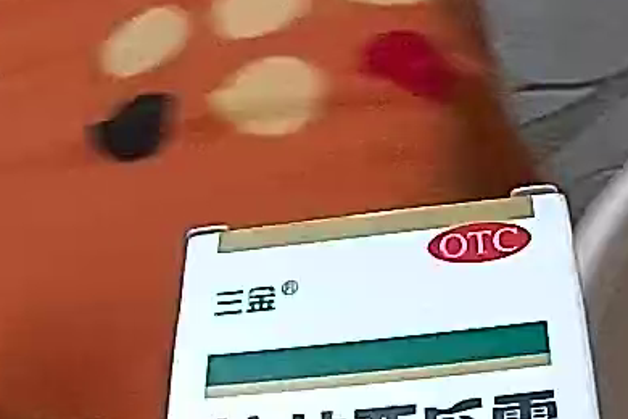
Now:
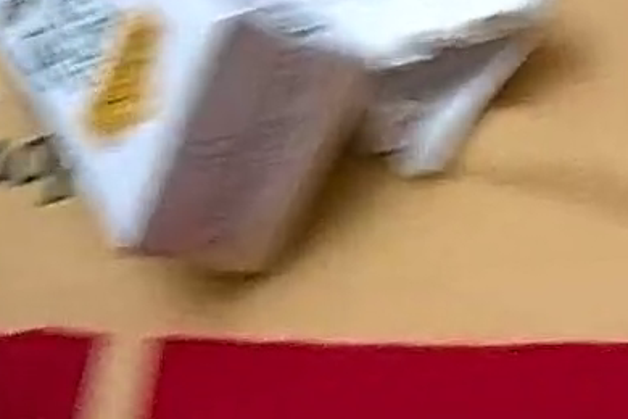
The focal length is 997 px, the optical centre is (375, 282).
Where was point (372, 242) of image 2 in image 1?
out of view
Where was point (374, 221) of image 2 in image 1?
out of view
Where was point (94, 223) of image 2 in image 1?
out of view
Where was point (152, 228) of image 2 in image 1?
out of view
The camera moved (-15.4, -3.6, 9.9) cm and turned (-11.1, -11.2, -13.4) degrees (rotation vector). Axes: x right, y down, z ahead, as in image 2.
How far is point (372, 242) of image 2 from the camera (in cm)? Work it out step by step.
Match in image 1: out of view, so can't triangulate
Depth by eye ≈ 19.2 cm
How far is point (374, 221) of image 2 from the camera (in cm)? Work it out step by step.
Match in image 1: out of view, so can't triangulate
Depth by eye ≈ 19.5 cm
